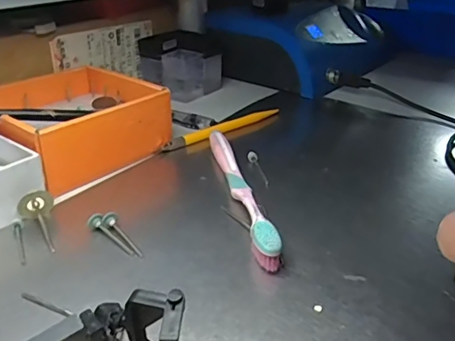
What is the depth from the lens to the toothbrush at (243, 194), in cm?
33.2
